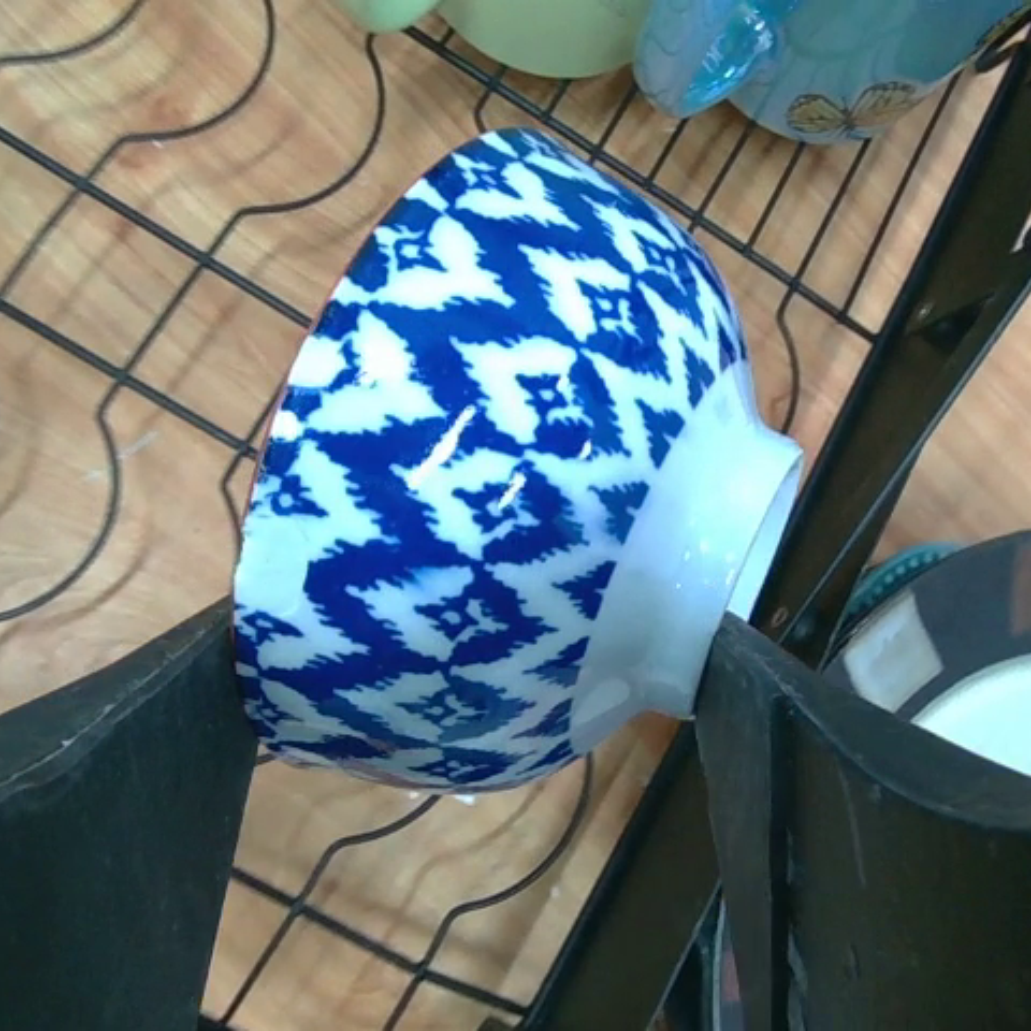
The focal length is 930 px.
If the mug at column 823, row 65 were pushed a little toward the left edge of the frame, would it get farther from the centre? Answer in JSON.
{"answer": "no"}
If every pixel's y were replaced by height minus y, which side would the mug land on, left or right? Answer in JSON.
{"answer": "right"}
